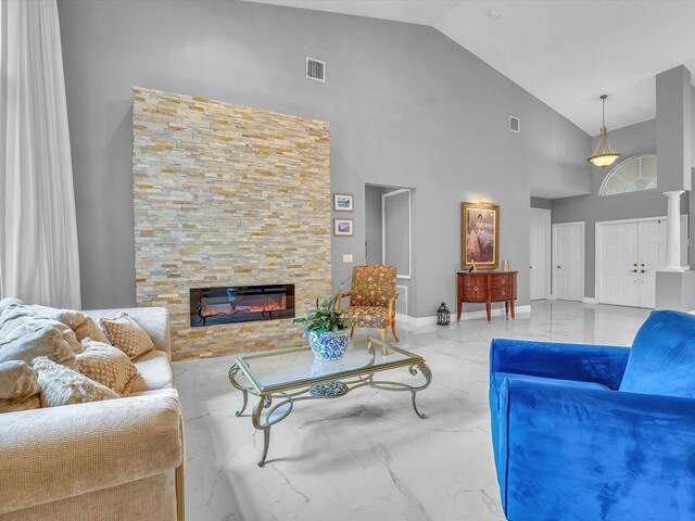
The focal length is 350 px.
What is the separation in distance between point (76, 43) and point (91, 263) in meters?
2.22

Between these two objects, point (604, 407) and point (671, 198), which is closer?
point (604, 407)

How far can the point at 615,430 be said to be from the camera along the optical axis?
114cm

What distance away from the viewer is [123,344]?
2350 mm

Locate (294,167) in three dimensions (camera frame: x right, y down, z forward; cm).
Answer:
(-65, -114, 426)

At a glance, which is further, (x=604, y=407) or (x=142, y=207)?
(x=142, y=207)

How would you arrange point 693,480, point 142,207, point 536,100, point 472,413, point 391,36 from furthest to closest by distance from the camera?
1. point 536,100
2. point 391,36
3. point 142,207
4. point 472,413
5. point 693,480

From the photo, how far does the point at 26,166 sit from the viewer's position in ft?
8.84

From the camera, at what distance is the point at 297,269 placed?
4289 mm

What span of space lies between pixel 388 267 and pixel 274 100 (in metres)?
2.61

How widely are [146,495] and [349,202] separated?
4261 millimetres

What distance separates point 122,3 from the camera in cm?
367

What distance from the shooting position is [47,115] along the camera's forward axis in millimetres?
2975

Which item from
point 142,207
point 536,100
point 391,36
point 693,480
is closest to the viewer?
point 693,480

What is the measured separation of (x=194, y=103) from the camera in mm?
3709

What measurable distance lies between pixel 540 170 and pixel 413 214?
10.5 ft

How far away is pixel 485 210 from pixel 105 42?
230 inches

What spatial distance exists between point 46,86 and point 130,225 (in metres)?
1.37

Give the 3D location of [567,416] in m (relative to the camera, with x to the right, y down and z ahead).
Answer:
(0.75, 0.53, 1.19)

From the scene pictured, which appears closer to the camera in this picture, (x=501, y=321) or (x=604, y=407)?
(x=604, y=407)

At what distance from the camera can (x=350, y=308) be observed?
4.37 metres

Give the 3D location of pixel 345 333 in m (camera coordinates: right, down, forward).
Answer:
(-0.01, 0.51, 2.40)

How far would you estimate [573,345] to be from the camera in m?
1.96
